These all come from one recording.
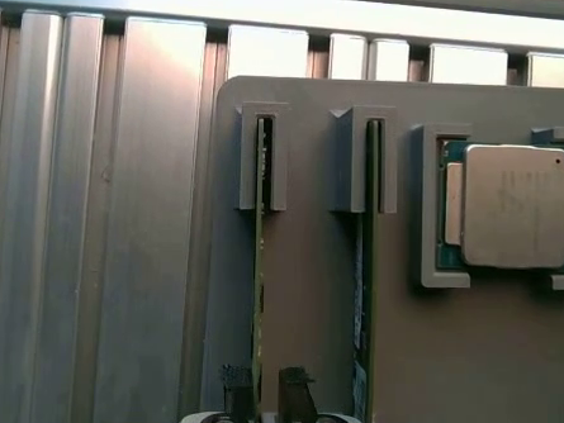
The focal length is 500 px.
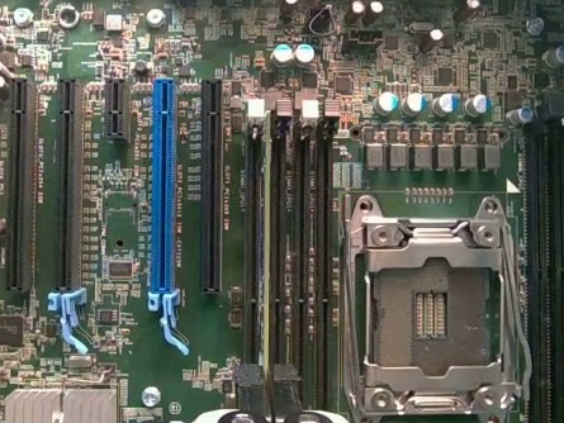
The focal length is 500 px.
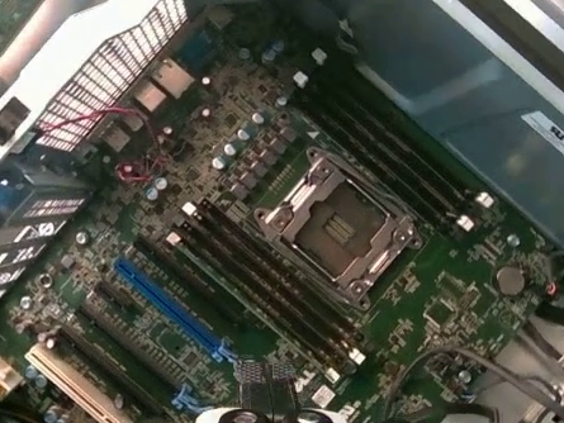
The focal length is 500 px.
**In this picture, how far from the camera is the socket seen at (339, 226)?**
35 cm.

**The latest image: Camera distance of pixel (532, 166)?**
30 cm.

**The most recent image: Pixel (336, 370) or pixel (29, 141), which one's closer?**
Pixel (29, 141).

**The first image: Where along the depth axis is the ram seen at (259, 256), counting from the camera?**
16 cm.

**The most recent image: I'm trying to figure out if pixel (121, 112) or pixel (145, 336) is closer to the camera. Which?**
Pixel (121, 112).

